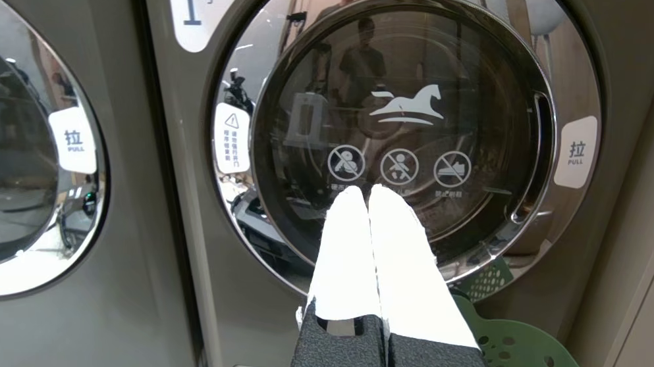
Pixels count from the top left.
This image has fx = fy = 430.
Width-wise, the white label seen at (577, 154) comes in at 48mm.
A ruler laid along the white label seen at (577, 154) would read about 95mm.
